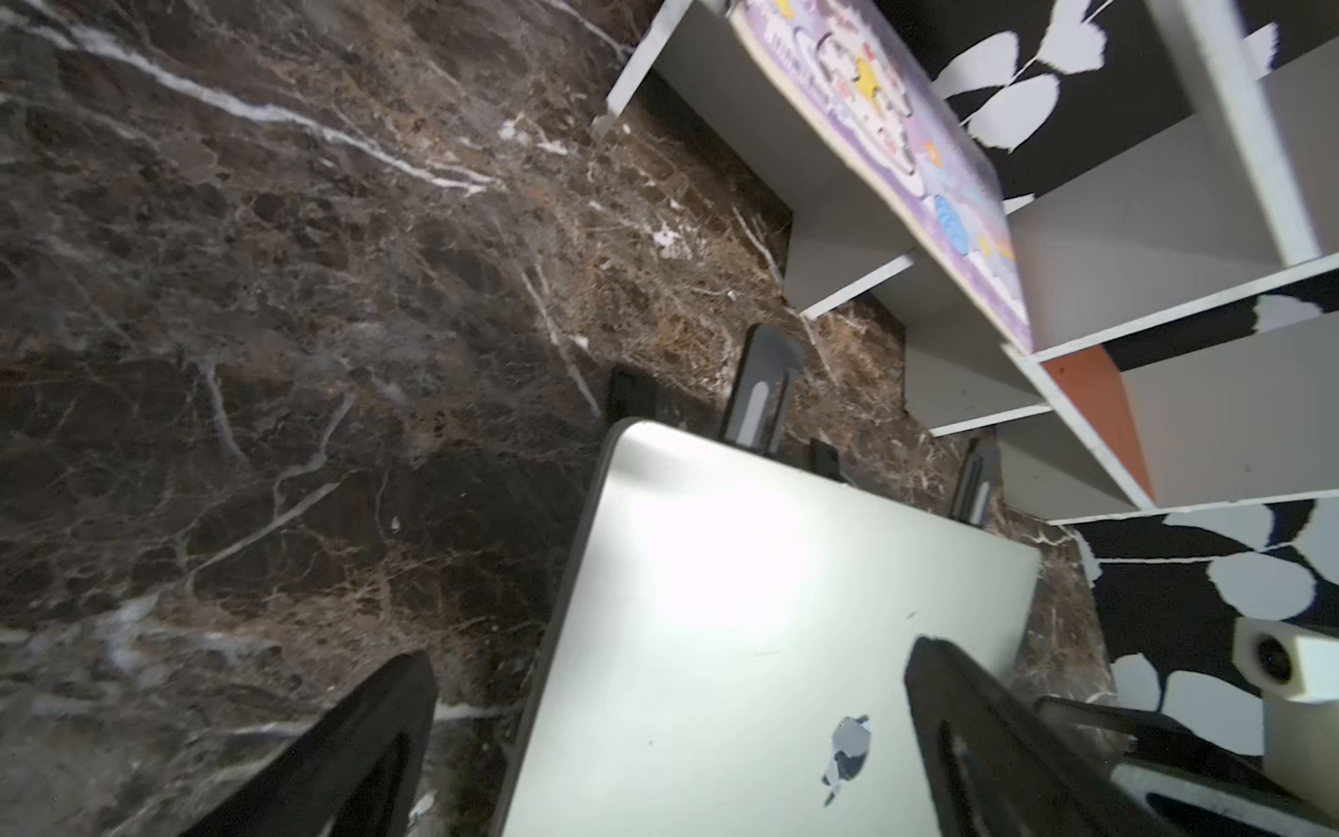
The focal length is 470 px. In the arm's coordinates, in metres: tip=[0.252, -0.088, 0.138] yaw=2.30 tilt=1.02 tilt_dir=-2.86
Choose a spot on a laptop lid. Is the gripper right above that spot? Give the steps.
Laptop lid: at (725, 615)
Going straight down, the gripper lands at: (556, 658)
Gap right in the image ~ 0.058 m
Gap up in the image ~ 0.011 m
Image right, in the arm's axes = (cos(yaw), sin(yaw)) = (cos(2.30), sin(2.30)) = (-0.666, 0.746)
Image up, in the arm's axes = (-sin(yaw), cos(yaw)) = (-0.746, -0.666)
Move = gap right * image right + gap up * image up = 0.058 * (-0.666, 0.746) + 0.011 * (-0.746, -0.666) = (-0.047, 0.036) m
New position = tip + move = (0.252, -0.088) + (-0.047, 0.036) = (0.205, -0.052) m
Length of the move = sqrt((-0.047)**2 + 0.036**2) = 0.059 m
Lined up (within 0.02 m)? 0.059 >= 0.02, so no
